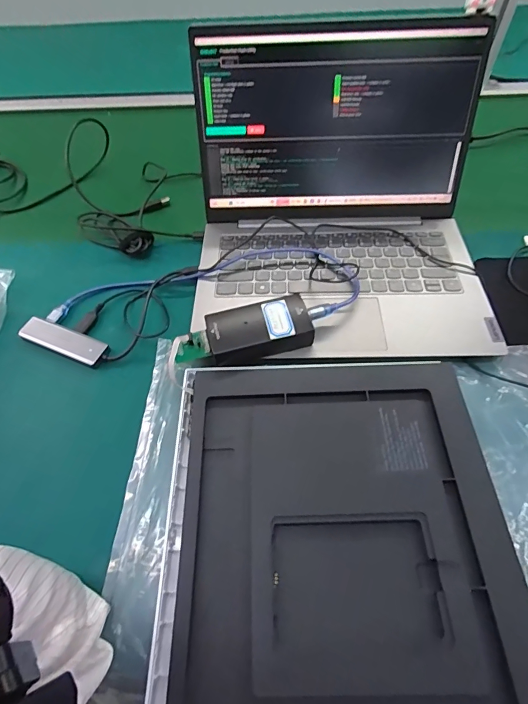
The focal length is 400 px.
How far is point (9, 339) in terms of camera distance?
443 millimetres

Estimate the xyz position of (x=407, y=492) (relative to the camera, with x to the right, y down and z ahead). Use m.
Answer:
(0.115, 0.112, 0.316)

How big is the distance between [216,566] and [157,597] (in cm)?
4.9

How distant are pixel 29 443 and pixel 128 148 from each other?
587 mm

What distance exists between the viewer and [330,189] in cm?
50.8

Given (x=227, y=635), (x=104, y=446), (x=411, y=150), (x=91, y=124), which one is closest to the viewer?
(x=227, y=635)

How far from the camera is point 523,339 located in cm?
40.6

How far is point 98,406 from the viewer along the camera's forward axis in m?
0.398

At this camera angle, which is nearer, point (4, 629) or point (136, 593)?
point (4, 629)

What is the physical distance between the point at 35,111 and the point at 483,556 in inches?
38.62

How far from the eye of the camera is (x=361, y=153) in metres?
0.487

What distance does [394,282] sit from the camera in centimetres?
45.5

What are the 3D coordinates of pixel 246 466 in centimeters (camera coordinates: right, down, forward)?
(-1.5, 9.7, 33.7)

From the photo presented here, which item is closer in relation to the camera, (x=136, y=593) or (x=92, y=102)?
(x=136, y=593)

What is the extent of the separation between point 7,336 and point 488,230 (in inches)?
23.66

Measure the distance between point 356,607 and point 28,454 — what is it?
0.317 m

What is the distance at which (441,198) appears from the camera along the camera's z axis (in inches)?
19.98

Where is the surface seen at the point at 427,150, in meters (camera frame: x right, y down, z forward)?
(0.198, -0.244, 0.480)

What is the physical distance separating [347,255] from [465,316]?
0.494 ft

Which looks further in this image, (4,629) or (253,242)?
(253,242)

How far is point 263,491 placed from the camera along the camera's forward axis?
32.2 cm

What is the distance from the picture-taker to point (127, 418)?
389mm

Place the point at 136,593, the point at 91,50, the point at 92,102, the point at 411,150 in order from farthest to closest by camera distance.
the point at 91,50
the point at 92,102
the point at 411,150
the point at 136,593
